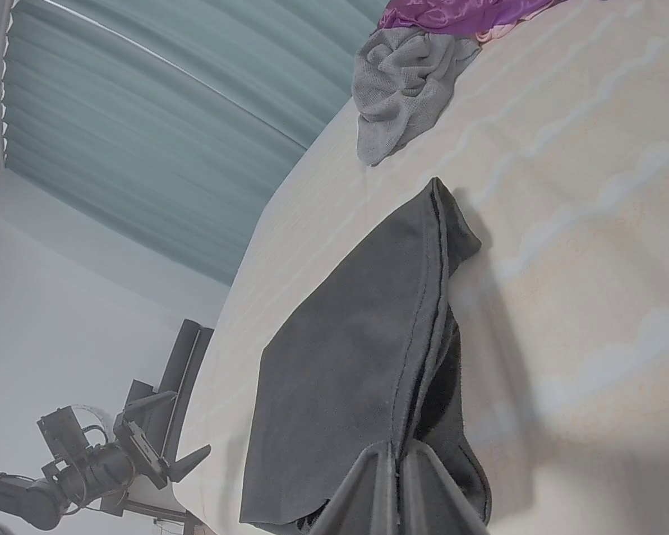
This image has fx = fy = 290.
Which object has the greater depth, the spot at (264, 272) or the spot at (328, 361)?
the spot at (264, 272)
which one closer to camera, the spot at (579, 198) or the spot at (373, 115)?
the spot at (579, 198)
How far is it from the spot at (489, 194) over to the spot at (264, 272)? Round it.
62 centimetres
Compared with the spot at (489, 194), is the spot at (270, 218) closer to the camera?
no
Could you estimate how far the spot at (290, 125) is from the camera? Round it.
163 centimetres
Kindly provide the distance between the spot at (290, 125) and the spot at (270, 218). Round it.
77 centimetres
